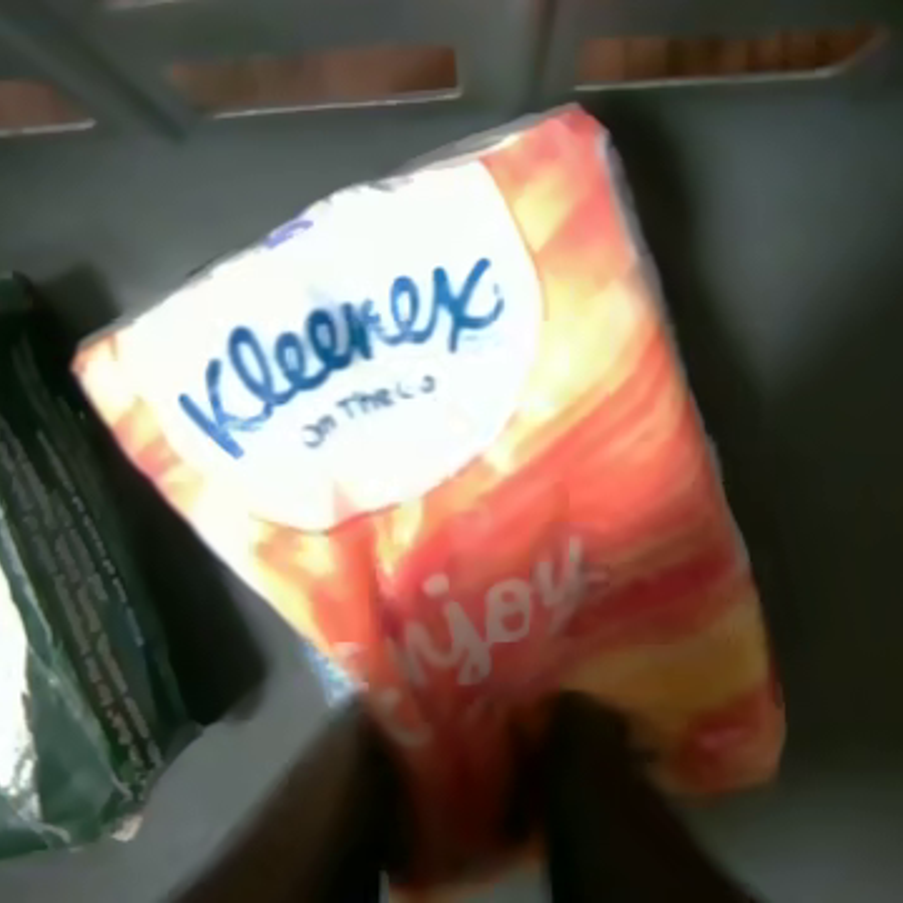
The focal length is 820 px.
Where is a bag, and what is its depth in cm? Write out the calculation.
Position in the image: (395, 402)
Edge pixels: (324, 201), (513, 759)
Size in pixels = sqrt((513 - 324)^2 + (759 - 201)^2) = 589 px
Real size ≈ 5.9 cm
Distance = focal length * real size / size in pixels = 820 * 5.9 / 589 = 8.2 cm
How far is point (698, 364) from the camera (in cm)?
10.2
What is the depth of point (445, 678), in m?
0.080
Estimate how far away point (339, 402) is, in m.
0.080
